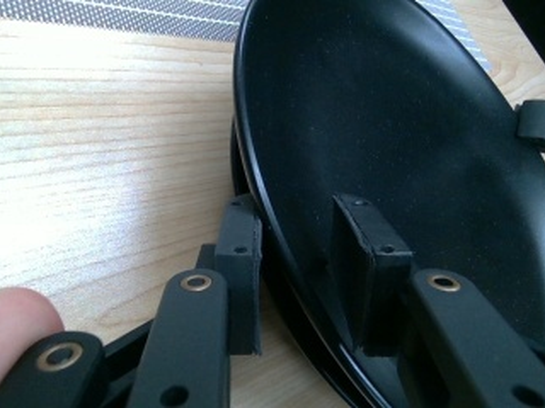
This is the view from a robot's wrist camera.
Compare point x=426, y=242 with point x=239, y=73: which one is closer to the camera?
Point x=239, y=73
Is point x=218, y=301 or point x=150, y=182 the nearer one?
Point x=218, y=301
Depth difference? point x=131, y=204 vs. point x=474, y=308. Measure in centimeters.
6.9 cm
